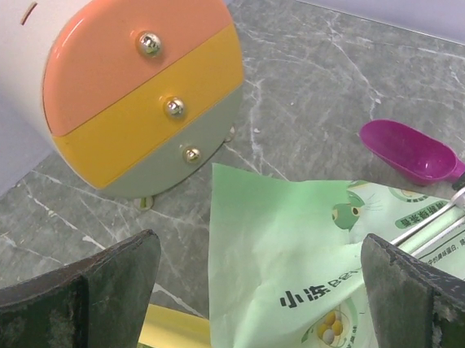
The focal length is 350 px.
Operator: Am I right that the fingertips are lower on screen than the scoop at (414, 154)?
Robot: yes
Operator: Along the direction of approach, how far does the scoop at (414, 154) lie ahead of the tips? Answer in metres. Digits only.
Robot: 0.251
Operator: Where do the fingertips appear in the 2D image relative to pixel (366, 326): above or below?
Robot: above
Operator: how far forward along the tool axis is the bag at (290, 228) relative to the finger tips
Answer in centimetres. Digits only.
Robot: 5.8
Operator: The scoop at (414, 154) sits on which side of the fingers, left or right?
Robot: right
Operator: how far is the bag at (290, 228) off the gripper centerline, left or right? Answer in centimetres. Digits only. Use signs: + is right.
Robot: +1.7
